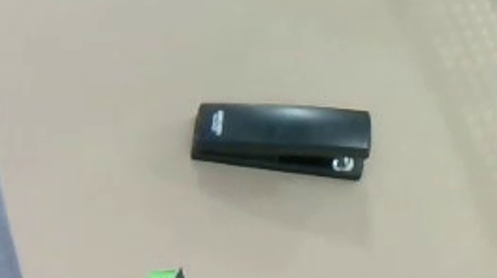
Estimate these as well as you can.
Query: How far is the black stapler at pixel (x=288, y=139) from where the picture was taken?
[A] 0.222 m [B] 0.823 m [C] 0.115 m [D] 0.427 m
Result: [D]
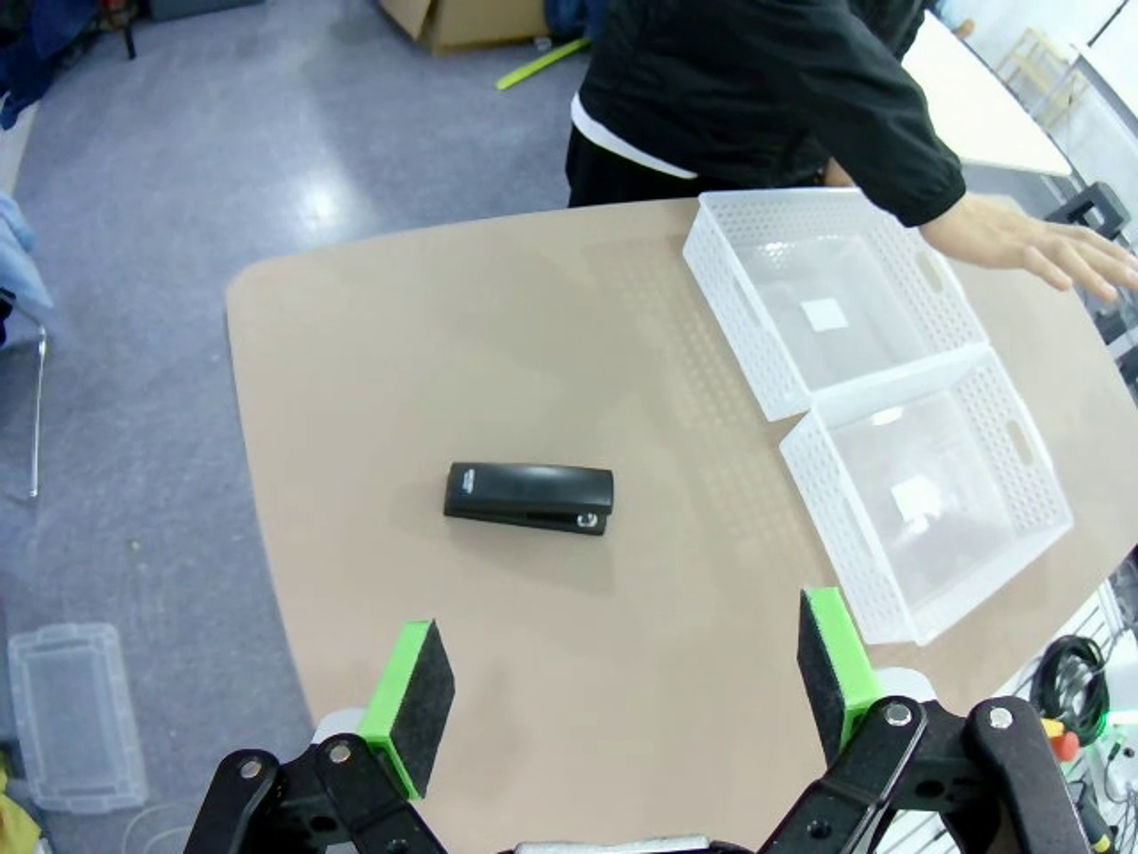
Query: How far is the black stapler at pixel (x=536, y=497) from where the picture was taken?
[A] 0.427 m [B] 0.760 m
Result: [A]
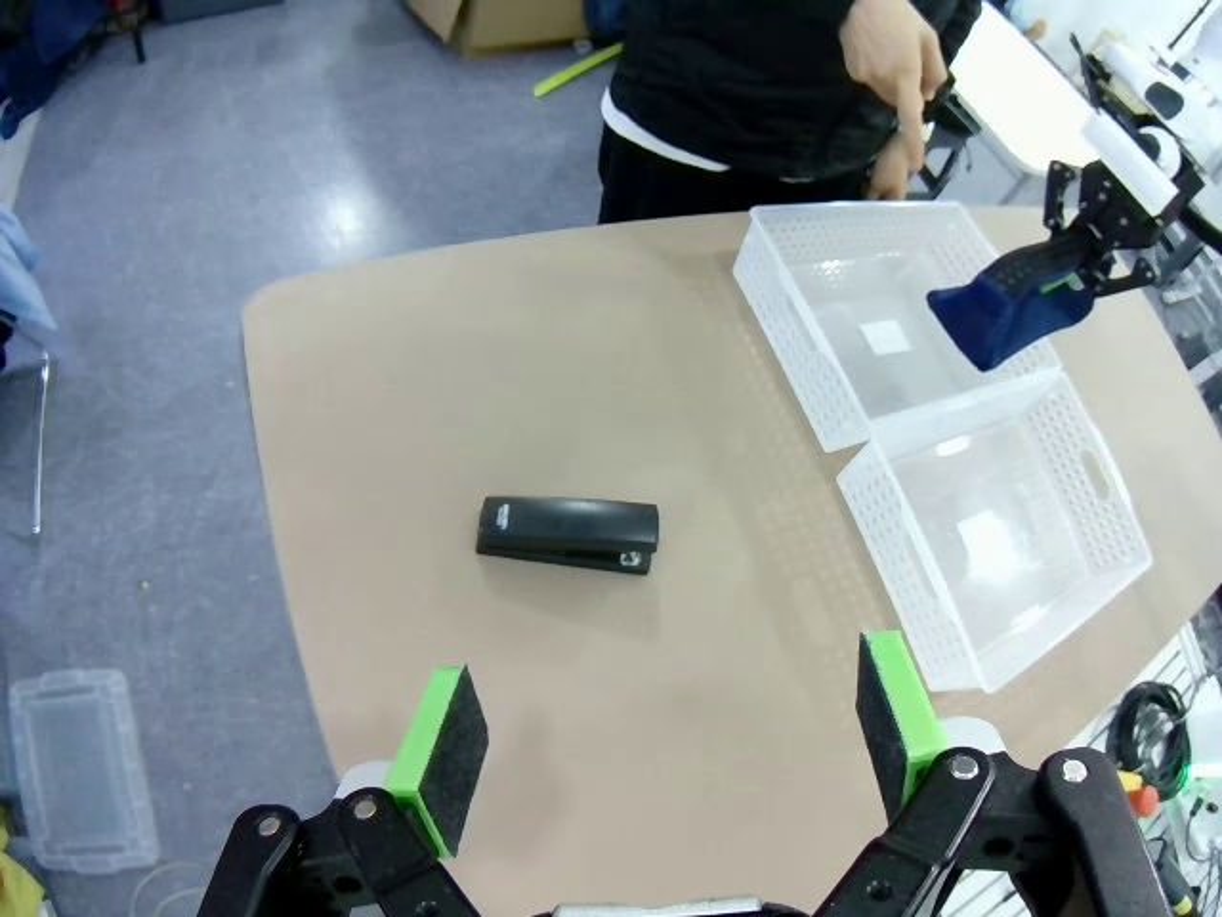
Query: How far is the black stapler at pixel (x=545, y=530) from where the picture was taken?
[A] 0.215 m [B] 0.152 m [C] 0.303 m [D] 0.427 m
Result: [D]
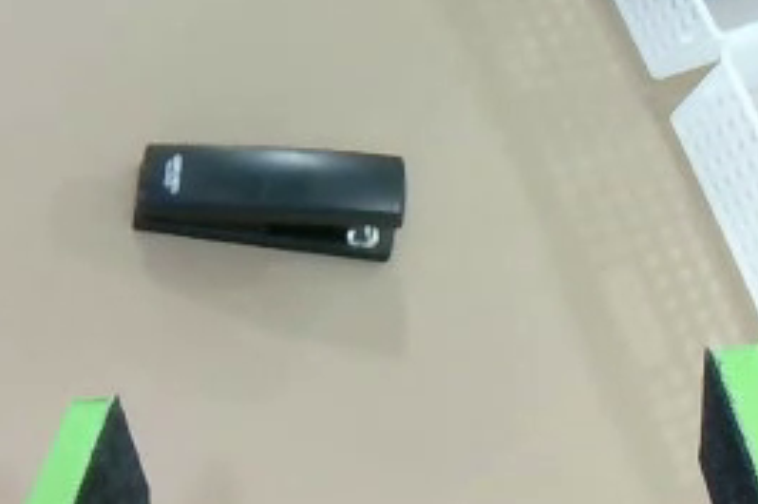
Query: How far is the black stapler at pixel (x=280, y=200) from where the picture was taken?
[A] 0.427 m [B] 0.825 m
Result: [A]
